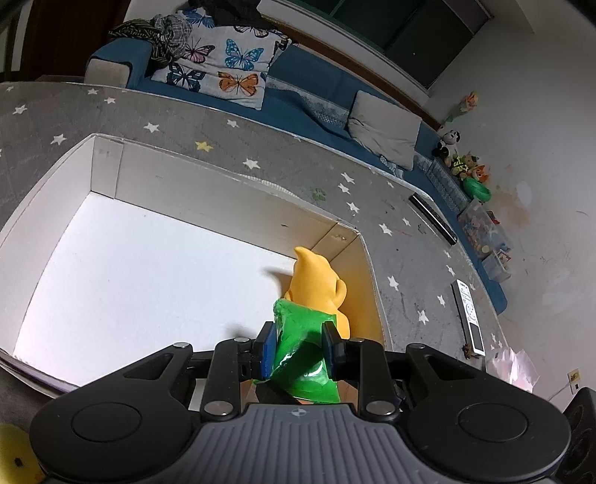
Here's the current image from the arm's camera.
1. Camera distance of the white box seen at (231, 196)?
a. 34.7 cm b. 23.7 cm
b
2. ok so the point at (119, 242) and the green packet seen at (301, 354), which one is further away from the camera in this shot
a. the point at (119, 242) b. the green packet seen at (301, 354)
a
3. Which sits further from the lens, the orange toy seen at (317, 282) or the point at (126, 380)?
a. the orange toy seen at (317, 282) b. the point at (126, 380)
a
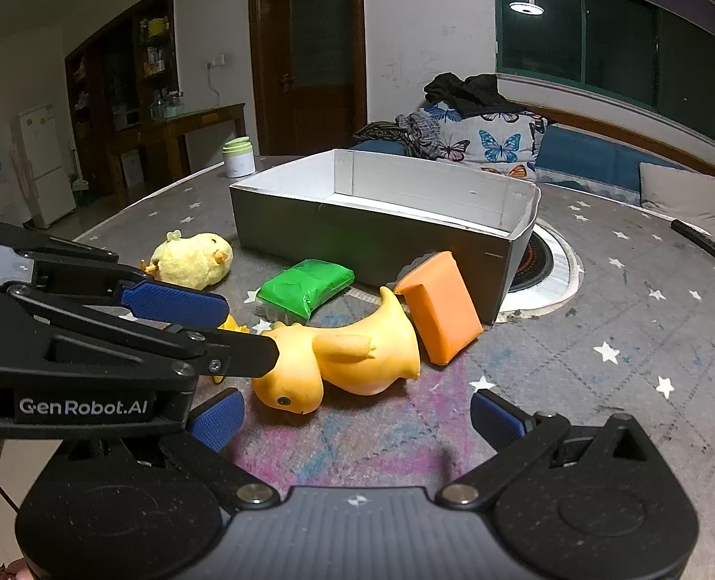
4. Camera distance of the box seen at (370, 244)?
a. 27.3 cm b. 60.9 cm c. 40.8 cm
a
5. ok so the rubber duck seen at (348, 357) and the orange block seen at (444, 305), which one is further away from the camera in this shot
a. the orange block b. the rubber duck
a
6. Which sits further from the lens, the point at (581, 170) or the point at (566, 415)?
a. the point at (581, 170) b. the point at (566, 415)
a
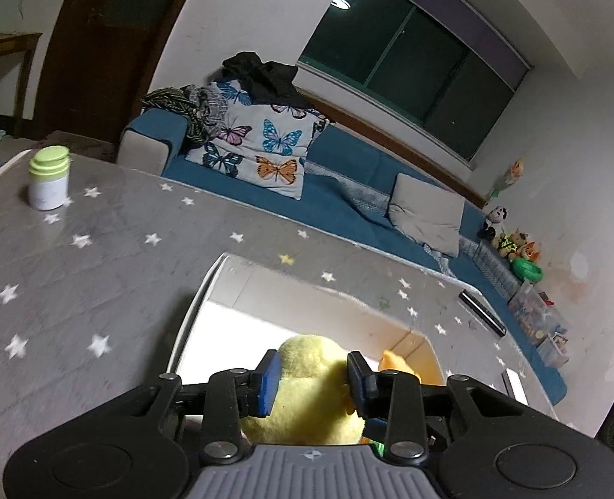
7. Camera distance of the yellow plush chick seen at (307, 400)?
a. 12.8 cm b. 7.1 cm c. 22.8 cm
a
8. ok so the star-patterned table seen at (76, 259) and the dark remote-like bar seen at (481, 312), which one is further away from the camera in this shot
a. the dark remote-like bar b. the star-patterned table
a
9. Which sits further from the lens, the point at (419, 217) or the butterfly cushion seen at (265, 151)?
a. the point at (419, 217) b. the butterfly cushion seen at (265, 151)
a
